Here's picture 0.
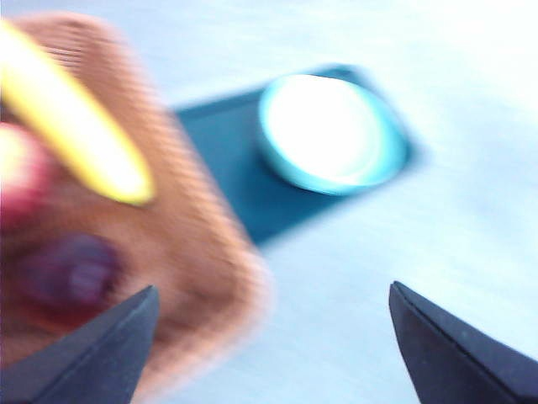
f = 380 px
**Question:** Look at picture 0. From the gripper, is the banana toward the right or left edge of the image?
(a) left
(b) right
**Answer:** (a) left

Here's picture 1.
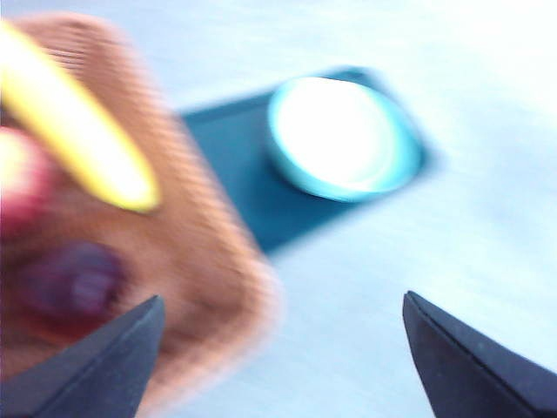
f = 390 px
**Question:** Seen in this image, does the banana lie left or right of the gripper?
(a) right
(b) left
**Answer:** (b) left

